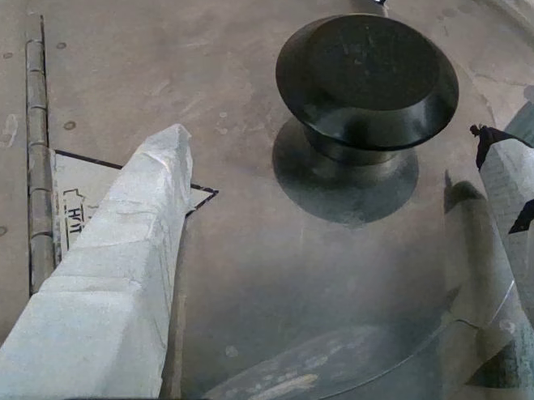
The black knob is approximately 1.6 inches in width.
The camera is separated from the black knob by 4.7 inches.
